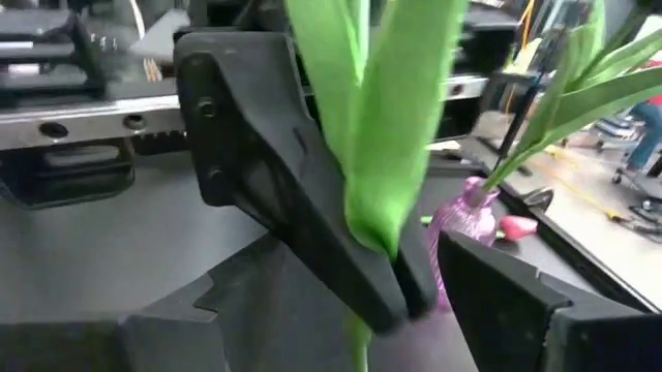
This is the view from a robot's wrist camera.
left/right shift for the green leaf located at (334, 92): Left by 0.011m.
